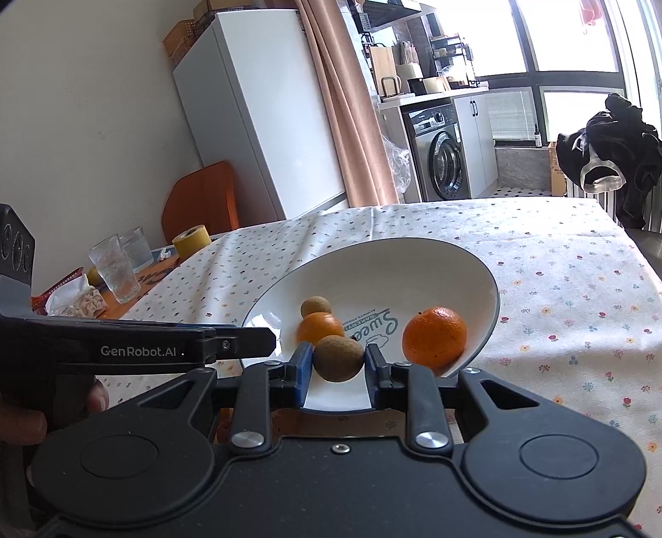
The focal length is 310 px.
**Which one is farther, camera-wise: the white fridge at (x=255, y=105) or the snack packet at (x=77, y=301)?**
white fridge

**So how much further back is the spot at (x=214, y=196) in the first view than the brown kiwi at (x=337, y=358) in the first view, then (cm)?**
107.0

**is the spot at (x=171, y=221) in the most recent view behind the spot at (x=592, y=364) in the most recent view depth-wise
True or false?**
true

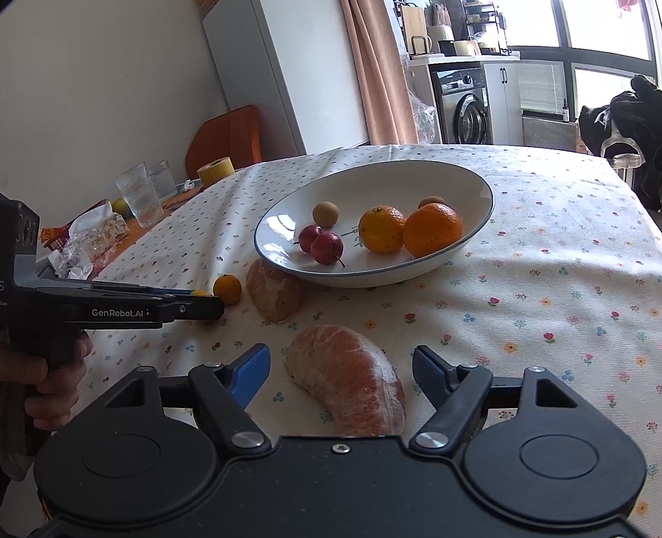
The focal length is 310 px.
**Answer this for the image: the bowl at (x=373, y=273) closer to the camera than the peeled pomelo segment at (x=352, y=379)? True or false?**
false

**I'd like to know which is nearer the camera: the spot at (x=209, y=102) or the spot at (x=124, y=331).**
spot at (x=124, y=331)

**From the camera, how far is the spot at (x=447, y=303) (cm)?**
19.6

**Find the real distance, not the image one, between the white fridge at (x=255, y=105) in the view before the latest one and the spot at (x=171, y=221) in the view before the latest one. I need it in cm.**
67.3

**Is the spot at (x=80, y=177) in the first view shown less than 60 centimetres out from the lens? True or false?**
false

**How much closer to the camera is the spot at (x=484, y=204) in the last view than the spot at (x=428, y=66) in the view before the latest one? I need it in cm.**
207.5

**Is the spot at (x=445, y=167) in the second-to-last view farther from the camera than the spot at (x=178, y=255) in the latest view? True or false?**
true

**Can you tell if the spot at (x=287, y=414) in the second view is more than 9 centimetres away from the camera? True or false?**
true

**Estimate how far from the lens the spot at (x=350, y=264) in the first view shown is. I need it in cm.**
32.4

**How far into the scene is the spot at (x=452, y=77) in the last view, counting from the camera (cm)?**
144.9

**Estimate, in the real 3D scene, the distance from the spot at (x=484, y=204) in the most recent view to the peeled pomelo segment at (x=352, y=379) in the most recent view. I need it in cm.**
16.7

